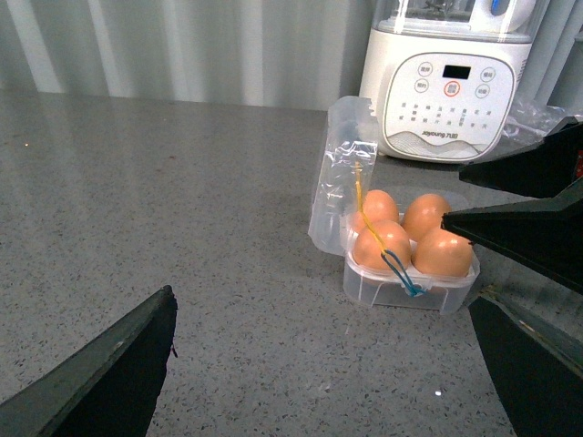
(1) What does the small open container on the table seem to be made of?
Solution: Clear plastic
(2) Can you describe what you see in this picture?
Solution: A clear container of orange-brown, egg-like objects with its lid open sits on a speckled grey surface in front of a white appliance, with black gripper fingers at the edges of the view.
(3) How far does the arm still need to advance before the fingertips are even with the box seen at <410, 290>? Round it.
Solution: 13 cm
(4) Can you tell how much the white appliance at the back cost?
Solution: No, I can't tell its price from a photo.
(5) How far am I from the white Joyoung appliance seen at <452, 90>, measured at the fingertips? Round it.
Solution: 45 cm
